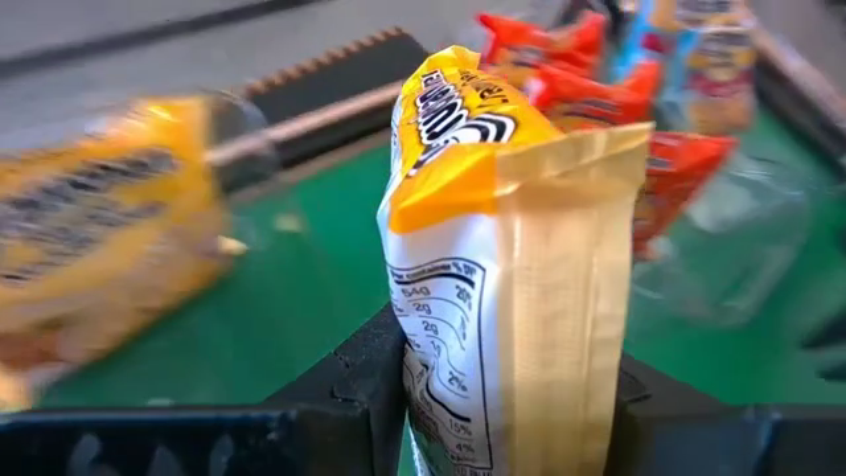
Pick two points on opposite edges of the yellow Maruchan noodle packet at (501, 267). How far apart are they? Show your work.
Physical size ≈ 3.6 cm
Opposite edges: (385, 252), (627, 285)
Apparent size = sqrt((627 - 385)^2 + (285 - 252)^2) = 244 px
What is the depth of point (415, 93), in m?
0.10
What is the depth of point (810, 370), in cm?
37.7
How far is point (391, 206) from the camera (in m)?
0.07
